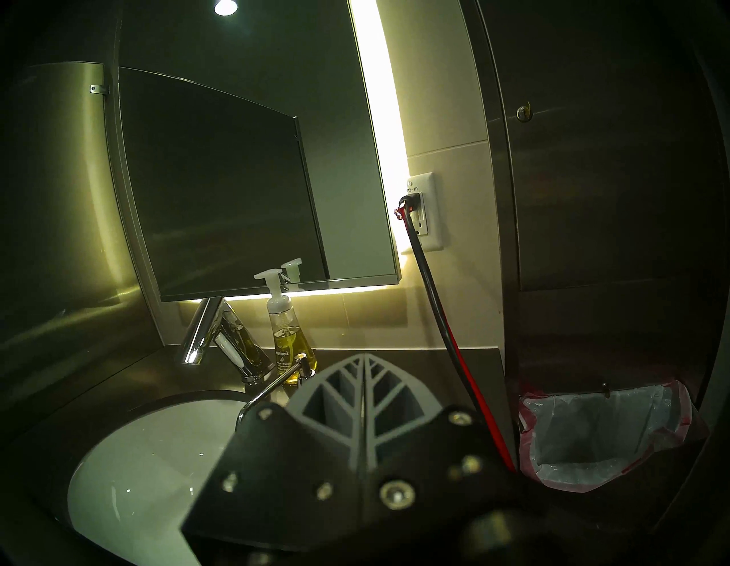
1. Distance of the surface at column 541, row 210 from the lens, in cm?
Looks like 38.0 cm.
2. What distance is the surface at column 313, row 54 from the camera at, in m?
Looks like 0.362 m.
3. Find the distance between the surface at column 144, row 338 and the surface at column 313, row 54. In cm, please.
It comes to 84.2 cm.
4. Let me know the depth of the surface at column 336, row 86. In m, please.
0.369 m or so.
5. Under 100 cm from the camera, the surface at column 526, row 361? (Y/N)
Y
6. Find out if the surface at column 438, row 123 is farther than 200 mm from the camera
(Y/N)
Y
